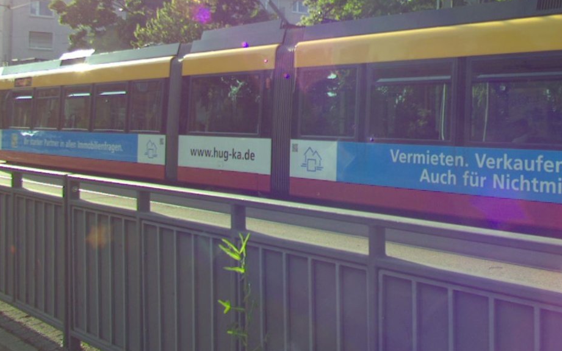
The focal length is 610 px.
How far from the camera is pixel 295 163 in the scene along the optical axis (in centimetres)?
1078

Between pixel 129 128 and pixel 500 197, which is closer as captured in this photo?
pixel 500 197

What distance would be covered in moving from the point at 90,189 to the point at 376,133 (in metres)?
7.83

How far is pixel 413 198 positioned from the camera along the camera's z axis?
29.8 ft

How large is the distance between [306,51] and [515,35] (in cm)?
387

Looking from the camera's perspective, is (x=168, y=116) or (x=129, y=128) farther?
(x=129, y=128)

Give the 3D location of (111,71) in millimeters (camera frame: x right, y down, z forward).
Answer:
(-4226, -2546, 15395)

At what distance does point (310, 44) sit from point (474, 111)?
11.3 feet

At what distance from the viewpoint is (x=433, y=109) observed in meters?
11.7

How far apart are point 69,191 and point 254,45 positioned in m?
5.86

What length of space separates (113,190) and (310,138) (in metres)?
5.86

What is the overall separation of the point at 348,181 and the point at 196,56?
16.0ft

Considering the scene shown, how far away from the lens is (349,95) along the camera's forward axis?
43.3ft

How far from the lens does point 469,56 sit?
26.9ft

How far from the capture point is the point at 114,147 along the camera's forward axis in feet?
49.9

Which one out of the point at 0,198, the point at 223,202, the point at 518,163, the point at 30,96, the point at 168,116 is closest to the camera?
the point at 518,163

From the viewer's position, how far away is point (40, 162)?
1825cm

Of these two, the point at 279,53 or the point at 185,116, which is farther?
the point at 185,116

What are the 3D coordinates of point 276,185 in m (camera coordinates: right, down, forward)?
(-0.07, 0.17, 11.24)

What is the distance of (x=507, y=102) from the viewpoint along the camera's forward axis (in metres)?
10.6

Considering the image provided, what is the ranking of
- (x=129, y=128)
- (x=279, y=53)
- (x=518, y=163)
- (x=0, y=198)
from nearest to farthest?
1. (x=518, y=163)
2. (x=0, y=198)
3. (x=279, y=53)
4. (x=129, y=128)

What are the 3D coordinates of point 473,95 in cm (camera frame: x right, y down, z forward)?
(268, -106, 823)

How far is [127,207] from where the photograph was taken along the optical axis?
11.5 m
